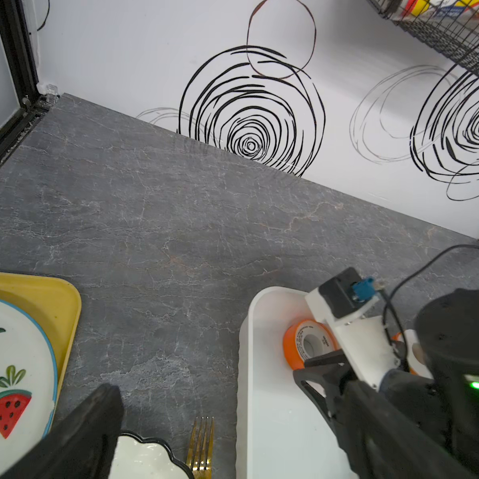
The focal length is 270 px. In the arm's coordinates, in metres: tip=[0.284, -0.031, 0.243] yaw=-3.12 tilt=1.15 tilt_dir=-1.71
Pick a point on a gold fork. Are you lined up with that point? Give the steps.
Gold fork: at (200, 443)
Spot straight below the gripper: (151, 437)
Error right in the image ≈ 0.051 m
Error up in the image ≈ -0.003 m
Image right, in the arm's axes = (cos(yaw), sin(yaw)) = (cos(-3.12), sin(-3.12)) = (-1.000, -0.022)
Image up, in the arm's axes = (-sin(yaw), cos(yaw)) = (0.022, -1.000)
Move = error right × image right + error up × image up = 0.051 × (-1.000, -0.022) + (-0.003) × (0.022, -1.000) = (-0.051, 0.002) m
Target = tip + move = (0.284, -0.031) + (-0.051, 0.002) = (0.233, -0.029) m
Distance to move = √((-0.051)² + 0.002²) = 0.051 m
Lined up (within 0.02 m)? 0.051 ≥ 0.02, so no
